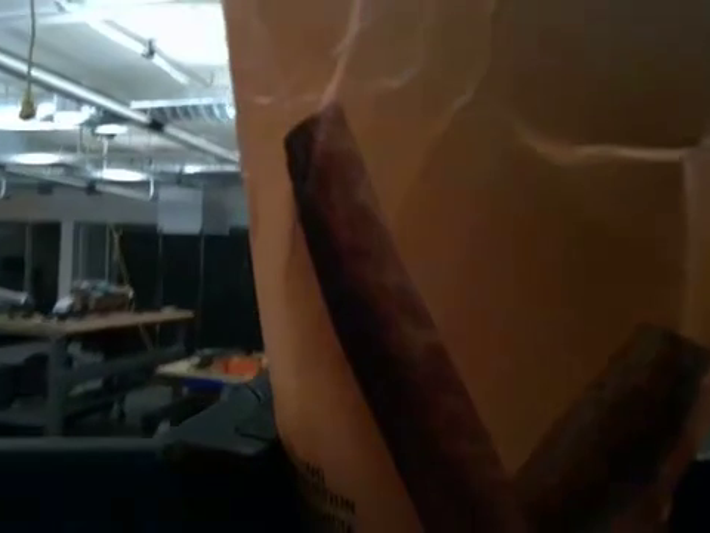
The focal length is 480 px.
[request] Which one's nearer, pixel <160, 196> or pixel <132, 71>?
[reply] pixel <132, 71>
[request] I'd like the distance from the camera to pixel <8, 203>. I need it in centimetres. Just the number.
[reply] 515
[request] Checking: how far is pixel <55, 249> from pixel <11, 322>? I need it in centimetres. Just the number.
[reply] 185
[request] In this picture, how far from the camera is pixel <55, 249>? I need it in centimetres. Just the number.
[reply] 517
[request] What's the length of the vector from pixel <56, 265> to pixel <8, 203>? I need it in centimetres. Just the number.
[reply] 78
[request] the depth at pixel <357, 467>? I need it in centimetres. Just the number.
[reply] 6
